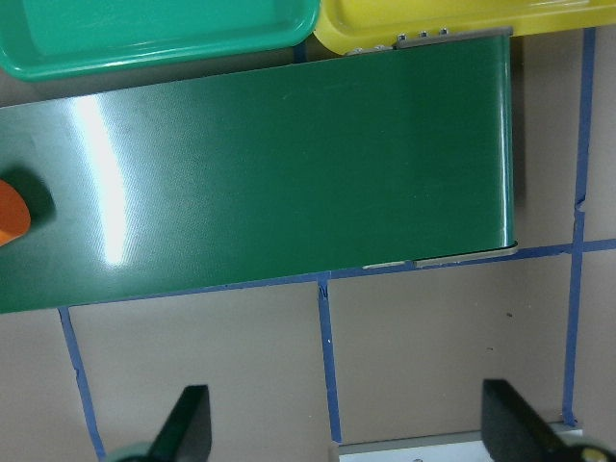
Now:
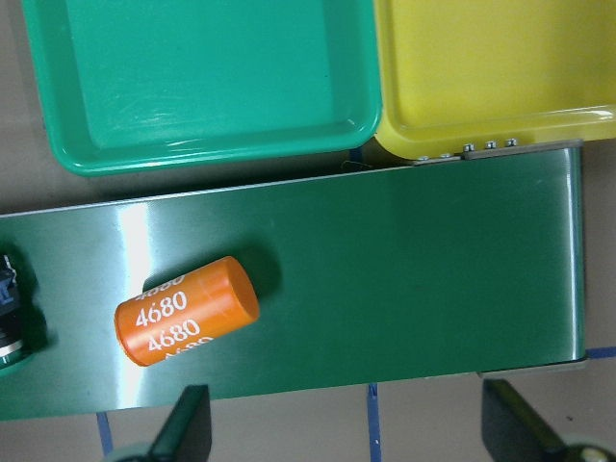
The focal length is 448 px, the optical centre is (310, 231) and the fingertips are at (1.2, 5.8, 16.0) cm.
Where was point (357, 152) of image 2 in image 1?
[301, 53]
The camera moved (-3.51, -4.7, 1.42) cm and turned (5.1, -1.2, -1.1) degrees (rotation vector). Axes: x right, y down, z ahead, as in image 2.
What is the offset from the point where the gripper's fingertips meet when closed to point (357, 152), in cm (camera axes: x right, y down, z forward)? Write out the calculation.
In image 1: (301, 53)
Lens distortion: small
Corrected for the turn = (301, 53) rotated by (-5.1, 1.2, 1.1) degrees = (313, 98)
Disparity in y = 98 − 152 = -54 px
Pixels from centre = 98 − 231 = -133 px
Depth = (focal length × move down − pixels from centre × move ahead) / disparity = (448 × (-4.7) − (-133) × 1.42) / (-54) = (-2105.6 − (-188.86)) / (-54) = -1916.74 / (-54) = 35.5 cm
Right of the camera = (x − centre x) × depth / focal length = (357 − 310) × 35.5 / 448 = 3.7 cm
Down from the camera = (y − centre y) × depth / focal length = (152 − 231) × 35.5 / 448 = -6.3 cm
From the fingertips = (right, down, depth) − fingertips = (3.7, -6.3, 35.5) − (1.2, 5.8, 16.0) = (2.5, -12.1, 19.5) cm
If I closed now, would that point be between the fingertips? no
